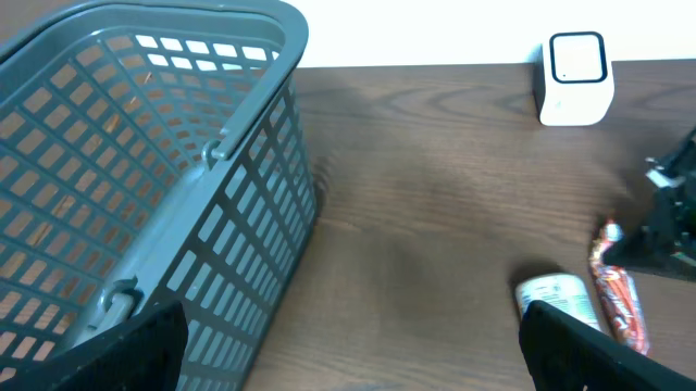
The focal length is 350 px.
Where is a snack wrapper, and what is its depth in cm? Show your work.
Position in the image: (614, 284)
Edge pixels: (599, 294), (635, 285)
Apparent size = √((635 - 599)² + (294 - 285)²) = 37 px
Physical size ≈ 3.9 cm
Depth = focal length × physical size / apparent size = 350 × 3.9 / 37 = 36.9 cm
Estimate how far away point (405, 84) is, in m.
0.631
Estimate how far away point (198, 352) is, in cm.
27.8
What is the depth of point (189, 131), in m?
0.504
